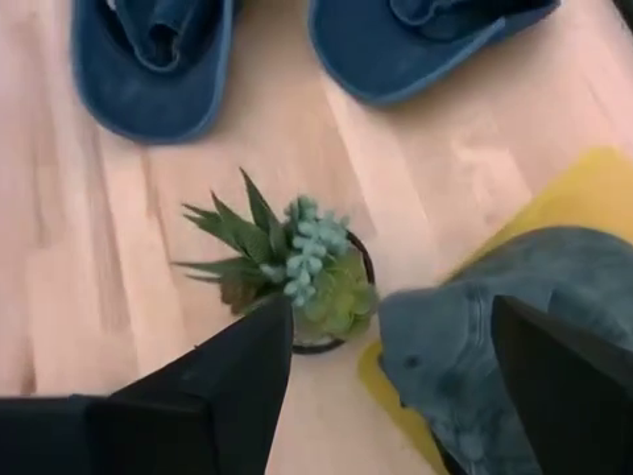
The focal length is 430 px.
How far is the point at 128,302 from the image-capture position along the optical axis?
402 millimetres

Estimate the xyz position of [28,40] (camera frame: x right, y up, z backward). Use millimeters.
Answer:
(-327, 225, -510)

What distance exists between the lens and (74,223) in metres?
0.434

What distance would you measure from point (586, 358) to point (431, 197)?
32.4 cm

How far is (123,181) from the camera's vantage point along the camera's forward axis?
438mm

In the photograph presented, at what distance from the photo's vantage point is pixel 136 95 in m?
0.434

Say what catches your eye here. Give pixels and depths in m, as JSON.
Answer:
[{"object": "small potted succulent", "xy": [301, 265], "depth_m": 0.271}]

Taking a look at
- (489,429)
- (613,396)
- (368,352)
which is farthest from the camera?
(368,352)

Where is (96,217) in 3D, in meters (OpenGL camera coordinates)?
(-0.213, 0.020, -0.432)

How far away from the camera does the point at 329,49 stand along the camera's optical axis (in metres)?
0.411

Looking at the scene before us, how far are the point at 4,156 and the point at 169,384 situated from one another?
0.518 m

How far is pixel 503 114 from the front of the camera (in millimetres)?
390

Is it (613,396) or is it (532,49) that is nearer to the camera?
(613,396)

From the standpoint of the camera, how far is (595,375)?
2.49 inches

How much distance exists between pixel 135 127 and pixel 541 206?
1.269 ft

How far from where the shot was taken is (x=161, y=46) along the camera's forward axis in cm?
44.7

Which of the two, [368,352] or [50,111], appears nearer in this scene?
[368,352]

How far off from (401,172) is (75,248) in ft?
1.050
